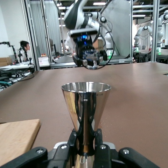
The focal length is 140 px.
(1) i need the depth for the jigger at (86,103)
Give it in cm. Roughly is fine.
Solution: 11
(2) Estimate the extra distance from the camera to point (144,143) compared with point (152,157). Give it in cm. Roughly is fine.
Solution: 3
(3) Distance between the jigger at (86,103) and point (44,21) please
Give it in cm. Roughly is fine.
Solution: 196
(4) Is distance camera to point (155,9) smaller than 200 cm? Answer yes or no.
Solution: Yes.
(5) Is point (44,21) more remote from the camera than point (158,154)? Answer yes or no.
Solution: Yes.
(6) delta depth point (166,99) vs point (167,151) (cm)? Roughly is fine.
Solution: 21
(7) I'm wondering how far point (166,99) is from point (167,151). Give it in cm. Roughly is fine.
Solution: 26
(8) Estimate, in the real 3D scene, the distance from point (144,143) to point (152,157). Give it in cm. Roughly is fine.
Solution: 4
